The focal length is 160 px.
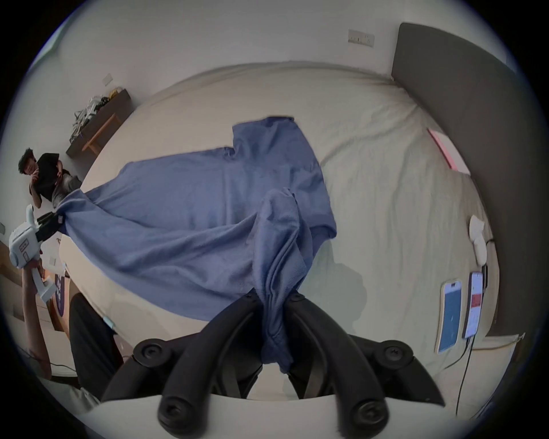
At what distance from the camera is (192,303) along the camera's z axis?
22.0 centimetres

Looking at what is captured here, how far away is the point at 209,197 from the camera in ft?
0.986

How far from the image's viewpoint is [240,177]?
31.3cm

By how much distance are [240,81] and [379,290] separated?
3.147ft

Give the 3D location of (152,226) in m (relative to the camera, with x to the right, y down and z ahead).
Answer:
(-0.267, 0.014, 0.289)

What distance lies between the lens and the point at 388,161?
1.027ft

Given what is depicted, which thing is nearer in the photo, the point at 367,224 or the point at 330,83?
the point at 367,224

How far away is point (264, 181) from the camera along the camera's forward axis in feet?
0.993

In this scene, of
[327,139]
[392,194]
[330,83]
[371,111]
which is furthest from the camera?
[330,83]

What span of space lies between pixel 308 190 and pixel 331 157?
0.376ft

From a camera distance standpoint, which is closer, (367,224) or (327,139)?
(367,224)

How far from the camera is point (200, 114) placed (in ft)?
1.594

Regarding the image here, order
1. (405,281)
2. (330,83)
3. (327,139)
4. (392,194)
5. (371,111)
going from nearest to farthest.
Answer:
(405,281) → (392,194) → (327,139) → (371,111) → (330,83)

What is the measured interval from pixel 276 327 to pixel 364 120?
0.553 metres

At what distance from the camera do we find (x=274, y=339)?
8.3 cm

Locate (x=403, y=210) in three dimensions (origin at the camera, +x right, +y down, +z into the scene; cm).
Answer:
(26.1, -1.9, 26.2)

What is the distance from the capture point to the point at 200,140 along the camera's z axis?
1.330ft

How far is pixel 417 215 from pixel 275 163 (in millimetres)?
320

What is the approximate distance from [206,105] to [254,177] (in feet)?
1.621

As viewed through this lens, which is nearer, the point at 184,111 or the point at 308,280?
the point at 308,280

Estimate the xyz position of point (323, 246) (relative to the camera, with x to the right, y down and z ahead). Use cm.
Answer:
(7.9, 4.4, 25.5)

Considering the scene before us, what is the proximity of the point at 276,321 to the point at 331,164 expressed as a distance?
1.045 ft

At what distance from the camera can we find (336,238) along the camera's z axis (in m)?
0.257
